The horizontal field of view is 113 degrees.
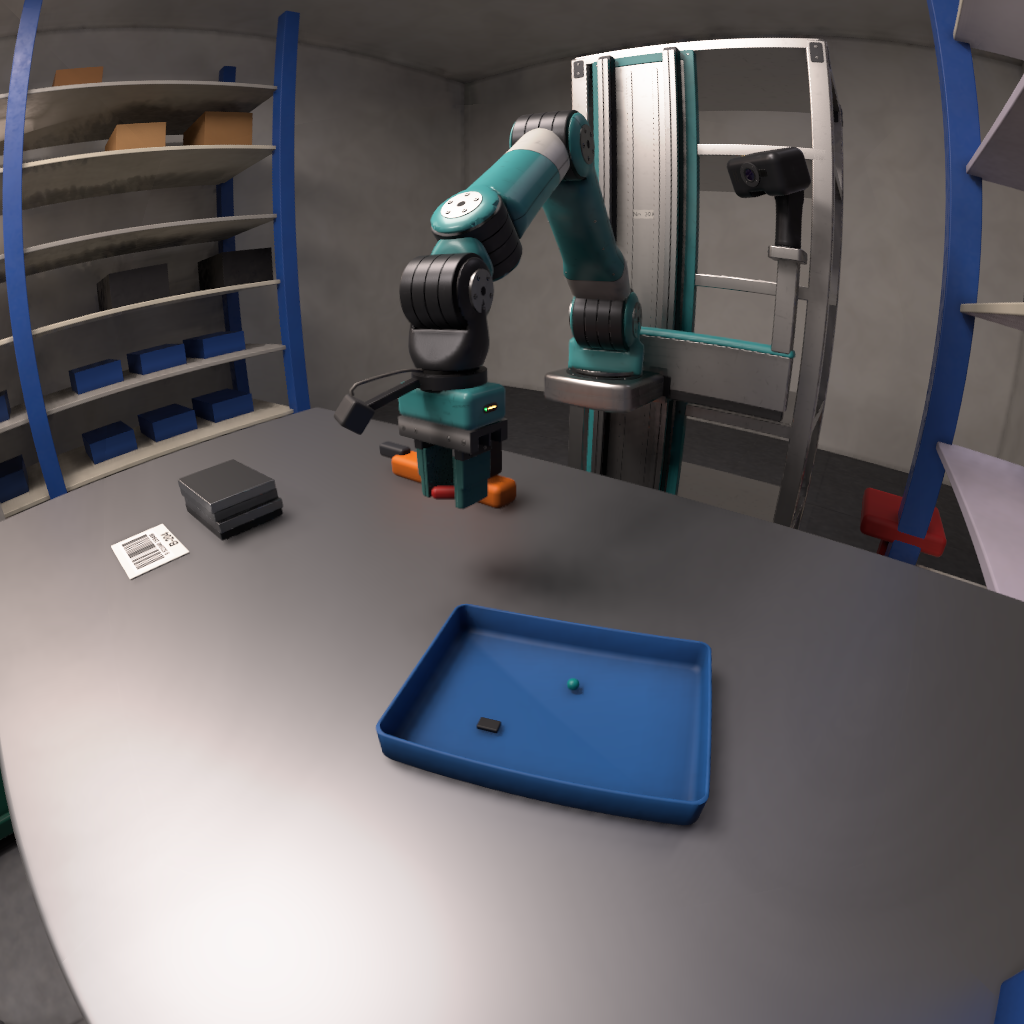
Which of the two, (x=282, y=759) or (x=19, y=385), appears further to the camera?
(x=19, y=385)

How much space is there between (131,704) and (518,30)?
488.6 cm

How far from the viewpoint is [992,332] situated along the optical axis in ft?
7.94

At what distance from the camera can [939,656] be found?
1.252ft

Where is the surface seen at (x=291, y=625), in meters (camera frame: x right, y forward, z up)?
(-0.212, 0.462, -0.109)

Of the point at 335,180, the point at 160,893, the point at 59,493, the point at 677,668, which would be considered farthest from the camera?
the point at 335,180

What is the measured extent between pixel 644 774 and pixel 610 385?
63.4 cm

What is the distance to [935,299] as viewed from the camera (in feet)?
8.64

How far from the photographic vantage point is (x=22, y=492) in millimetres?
1856

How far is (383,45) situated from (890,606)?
16.715ft

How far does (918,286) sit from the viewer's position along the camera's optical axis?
105.66 inches

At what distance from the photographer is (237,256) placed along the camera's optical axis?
252.1cm

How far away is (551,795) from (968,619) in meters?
0.52

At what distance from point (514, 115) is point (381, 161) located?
55.50 inches

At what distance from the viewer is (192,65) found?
222.5 cm

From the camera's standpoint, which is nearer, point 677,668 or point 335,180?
point 677,668

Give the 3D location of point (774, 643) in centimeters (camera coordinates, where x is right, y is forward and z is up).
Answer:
(24.4, 43.0, -12.2)

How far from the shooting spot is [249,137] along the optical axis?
2272 mm

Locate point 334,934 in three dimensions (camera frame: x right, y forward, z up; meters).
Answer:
(-0.098, 0.207, -0.232)

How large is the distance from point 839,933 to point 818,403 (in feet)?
3.73

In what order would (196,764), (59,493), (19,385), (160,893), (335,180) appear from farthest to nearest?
1. (335,180)
2. (19,385)
3. (59,493)
4. (196,764)
5. (160,893)

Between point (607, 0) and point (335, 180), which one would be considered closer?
point (607, 0)

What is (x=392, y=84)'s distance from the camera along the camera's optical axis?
358.0cm
